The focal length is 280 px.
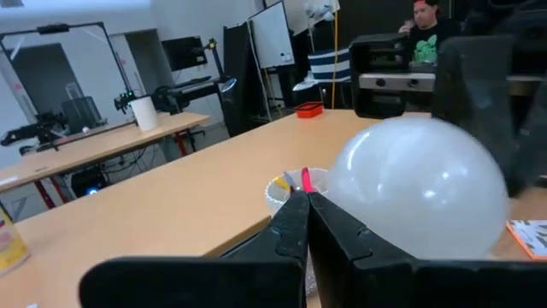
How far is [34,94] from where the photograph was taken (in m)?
3.05

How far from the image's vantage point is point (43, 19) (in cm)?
327.5

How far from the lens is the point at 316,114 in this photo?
135.0cm

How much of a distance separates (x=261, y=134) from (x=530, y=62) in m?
1.13

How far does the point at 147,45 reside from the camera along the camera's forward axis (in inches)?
145.01

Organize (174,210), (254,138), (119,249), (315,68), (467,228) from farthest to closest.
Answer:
(315,68) > (254,138) > (174,210) > (119,249) > (467,228)

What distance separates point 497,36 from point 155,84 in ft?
13.64

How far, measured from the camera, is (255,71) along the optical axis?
3.63 meters

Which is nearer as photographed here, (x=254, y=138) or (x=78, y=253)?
(x=78, y=253)

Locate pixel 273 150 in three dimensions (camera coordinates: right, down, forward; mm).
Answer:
(-11, -24, 1022)

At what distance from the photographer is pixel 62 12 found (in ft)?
10.97

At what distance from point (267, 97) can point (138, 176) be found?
2.85 metres

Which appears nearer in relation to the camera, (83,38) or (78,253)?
(78,253)

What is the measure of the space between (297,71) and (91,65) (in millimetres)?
2524

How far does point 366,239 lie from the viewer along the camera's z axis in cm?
6.5

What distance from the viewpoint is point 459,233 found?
0.283 feet

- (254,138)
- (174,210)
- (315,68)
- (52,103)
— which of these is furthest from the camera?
(52,103)

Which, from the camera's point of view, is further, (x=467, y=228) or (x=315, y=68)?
(x=315, y=68)

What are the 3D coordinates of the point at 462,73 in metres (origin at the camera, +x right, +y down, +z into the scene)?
(0.090, -0.040, 0.132)

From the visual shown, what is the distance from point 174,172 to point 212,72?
2.71 meters

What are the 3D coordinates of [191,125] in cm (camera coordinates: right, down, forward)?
(-66.3, -24.6, 217.6)

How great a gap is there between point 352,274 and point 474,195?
5.9cm

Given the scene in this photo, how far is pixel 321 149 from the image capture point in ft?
3.01
